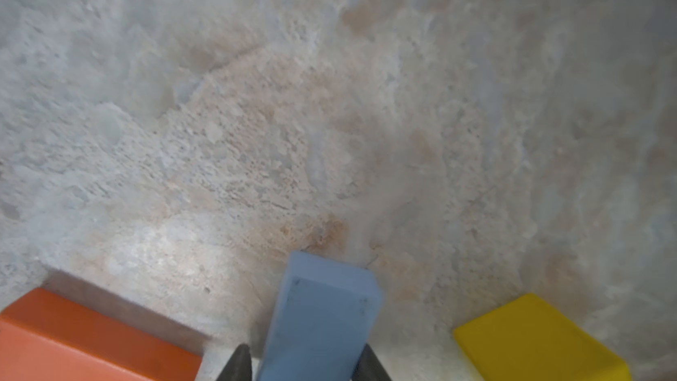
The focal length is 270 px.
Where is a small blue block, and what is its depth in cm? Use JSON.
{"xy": [328, 302], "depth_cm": 7.9}
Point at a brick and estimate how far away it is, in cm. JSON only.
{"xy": [71, 362], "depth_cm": 8.8}
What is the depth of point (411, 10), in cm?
7.4
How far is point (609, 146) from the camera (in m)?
0.084
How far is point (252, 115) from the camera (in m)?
0.081
